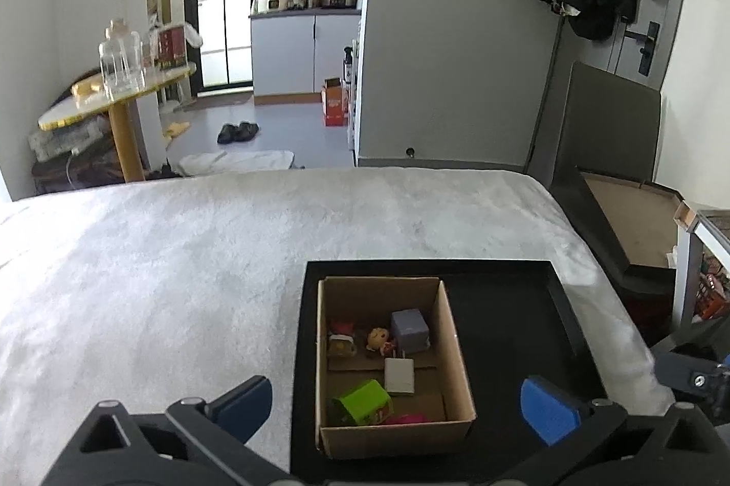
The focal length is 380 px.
nearer the camera, the grey cube or the white bed cover: The grey cube.
the grey cube - width: 4.4 cm.
